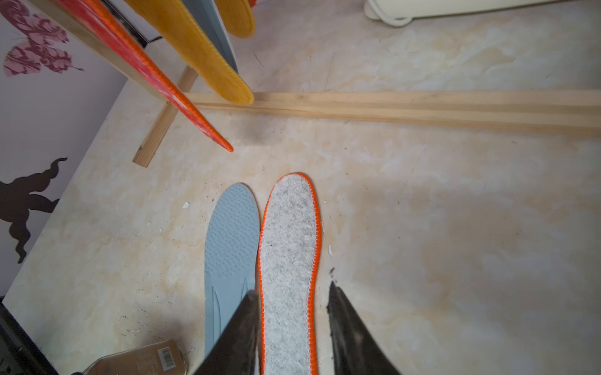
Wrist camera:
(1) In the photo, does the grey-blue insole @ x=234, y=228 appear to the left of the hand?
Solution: Yes
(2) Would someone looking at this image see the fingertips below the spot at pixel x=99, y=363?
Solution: No
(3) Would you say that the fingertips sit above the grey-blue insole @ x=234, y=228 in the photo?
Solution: No
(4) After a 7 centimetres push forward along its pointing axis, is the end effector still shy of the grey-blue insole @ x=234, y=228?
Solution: Yes
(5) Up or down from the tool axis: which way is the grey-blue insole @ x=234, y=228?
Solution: Down
